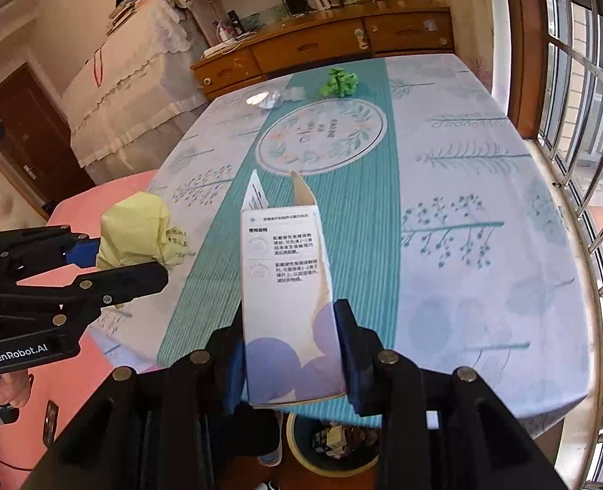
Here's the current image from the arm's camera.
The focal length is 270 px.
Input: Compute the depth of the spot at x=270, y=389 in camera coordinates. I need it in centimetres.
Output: It's about 8.0 cm away.
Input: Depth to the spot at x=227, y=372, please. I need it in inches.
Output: Approximately 2.7 in.
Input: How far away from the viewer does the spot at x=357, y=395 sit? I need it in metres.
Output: Roughly 0.067 m from the viewpoint.
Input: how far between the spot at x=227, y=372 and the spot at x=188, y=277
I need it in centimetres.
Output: Roughly 22.2 cm.
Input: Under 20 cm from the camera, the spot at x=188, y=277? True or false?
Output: false
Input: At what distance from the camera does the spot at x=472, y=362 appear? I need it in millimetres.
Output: Maybe 138 mm.
